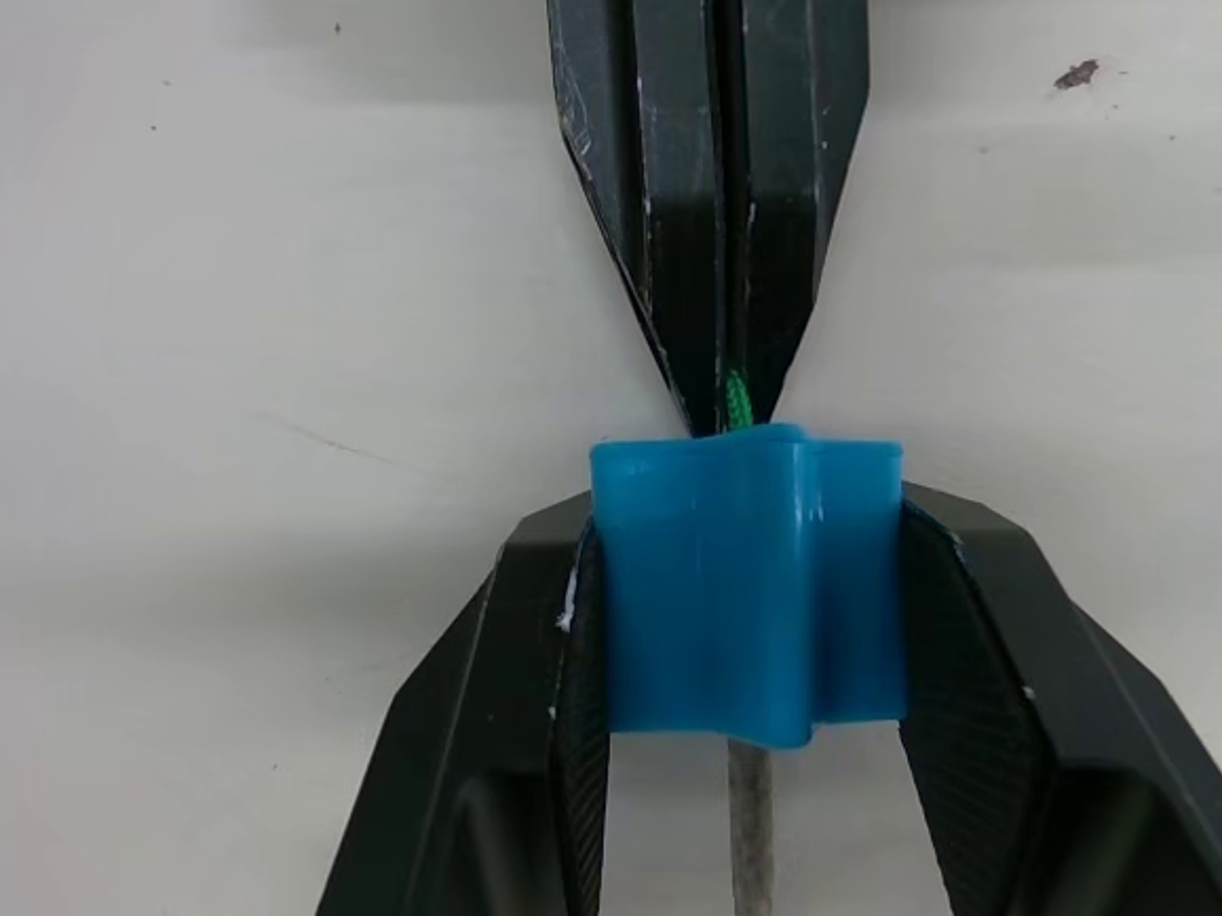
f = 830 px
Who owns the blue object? Can't tell from the photo.
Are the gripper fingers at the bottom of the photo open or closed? They are partly open, closed around a blue object between them.
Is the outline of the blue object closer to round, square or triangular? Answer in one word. Square
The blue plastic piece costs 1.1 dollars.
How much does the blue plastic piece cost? 1.1 dollars
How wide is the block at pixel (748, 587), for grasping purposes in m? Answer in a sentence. My estimate is 0.028 meters.
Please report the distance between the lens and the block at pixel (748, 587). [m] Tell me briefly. Around 0.077 meters.
